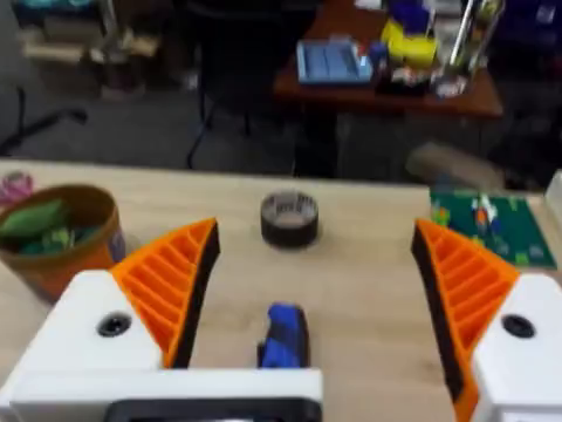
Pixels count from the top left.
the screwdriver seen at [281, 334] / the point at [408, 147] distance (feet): 7.4
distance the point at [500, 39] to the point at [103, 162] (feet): 10.6
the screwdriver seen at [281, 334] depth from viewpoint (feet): 1.6
